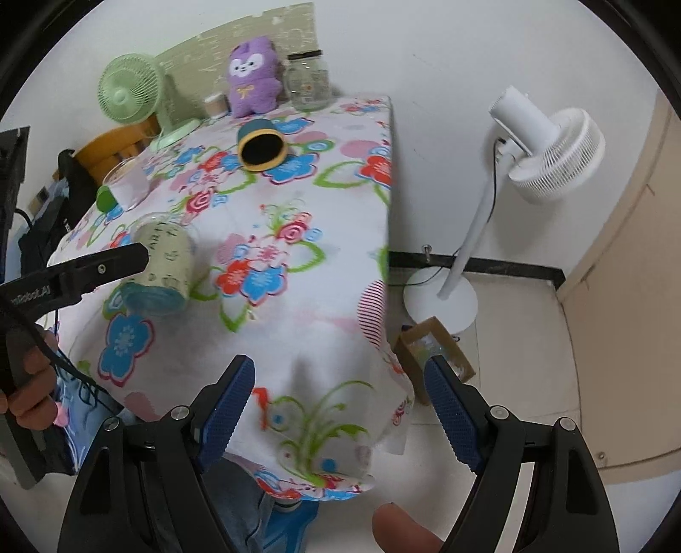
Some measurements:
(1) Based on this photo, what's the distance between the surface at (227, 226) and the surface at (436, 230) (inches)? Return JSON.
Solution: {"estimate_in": 31.3}
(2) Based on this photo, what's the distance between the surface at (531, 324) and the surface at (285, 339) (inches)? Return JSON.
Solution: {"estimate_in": 43.9}
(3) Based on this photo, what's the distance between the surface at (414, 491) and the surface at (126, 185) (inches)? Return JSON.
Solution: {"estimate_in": 41.8}
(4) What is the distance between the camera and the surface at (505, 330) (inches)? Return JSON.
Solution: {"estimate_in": 35.2}
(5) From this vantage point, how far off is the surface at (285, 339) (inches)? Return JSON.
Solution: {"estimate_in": 7.3}
